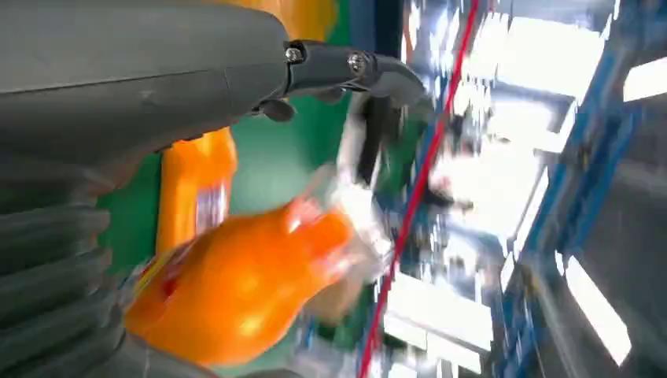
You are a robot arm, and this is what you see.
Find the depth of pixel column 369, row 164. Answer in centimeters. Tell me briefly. The camera is separated from pixel column 369, row 164 by 88.7 cm.
